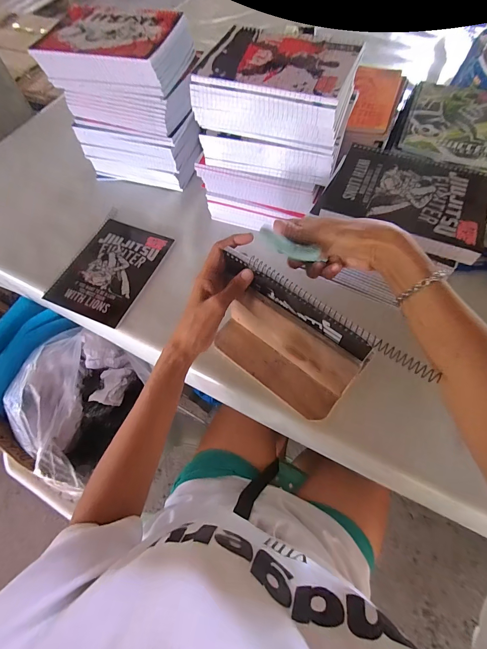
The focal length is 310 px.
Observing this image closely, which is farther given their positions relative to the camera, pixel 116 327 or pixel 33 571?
pixel 116 327

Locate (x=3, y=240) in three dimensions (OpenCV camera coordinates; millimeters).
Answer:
(-462, -161, 604)

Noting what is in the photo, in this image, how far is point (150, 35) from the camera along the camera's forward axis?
45.6 centimetres

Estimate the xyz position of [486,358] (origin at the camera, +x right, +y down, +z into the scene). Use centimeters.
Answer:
(18.8, 2.7, 24.3)

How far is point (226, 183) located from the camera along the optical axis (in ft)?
1.72

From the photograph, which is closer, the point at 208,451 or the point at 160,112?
the point at 160,112

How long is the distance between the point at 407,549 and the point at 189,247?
1100 millimetres

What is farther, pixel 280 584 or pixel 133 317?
pixel 133 317

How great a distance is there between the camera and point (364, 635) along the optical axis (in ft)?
0.72

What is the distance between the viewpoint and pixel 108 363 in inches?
23.05

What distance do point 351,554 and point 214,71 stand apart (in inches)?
27.86

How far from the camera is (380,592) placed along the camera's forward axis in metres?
0.97

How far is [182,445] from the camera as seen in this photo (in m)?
0.77

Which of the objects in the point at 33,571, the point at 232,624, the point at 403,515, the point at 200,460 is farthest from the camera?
the point at 403,515

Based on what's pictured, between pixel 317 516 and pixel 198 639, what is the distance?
14.51 inches

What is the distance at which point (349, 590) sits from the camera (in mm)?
256

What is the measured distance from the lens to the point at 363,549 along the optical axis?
19.47 inches

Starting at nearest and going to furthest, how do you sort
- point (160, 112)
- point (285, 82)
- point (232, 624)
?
point (232, 624) < point (285, 82) < point (160, 112)

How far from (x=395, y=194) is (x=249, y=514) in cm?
46.5

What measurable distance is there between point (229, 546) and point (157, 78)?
1.912 ft

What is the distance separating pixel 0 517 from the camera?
3.445 ft

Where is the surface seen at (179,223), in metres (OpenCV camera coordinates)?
(-0.120, -0.189, 0.586)

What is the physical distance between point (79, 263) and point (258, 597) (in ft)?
1.74
